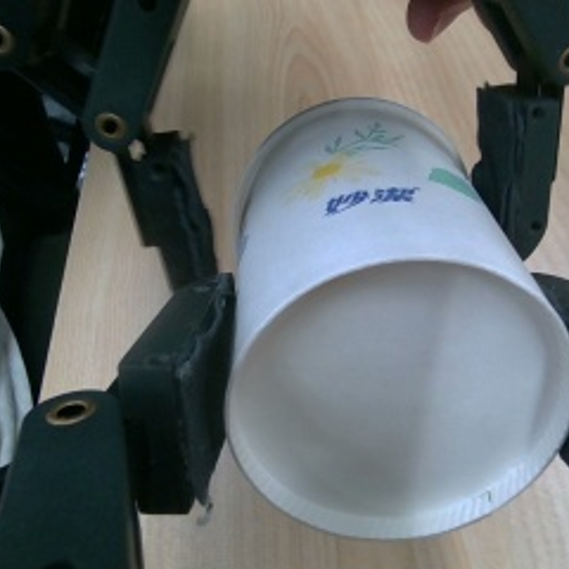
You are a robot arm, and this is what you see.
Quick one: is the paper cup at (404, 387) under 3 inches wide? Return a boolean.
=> True
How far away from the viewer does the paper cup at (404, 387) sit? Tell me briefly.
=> Maybe 2.9 inches.
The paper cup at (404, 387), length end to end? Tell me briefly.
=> Around 3.1 inches long.
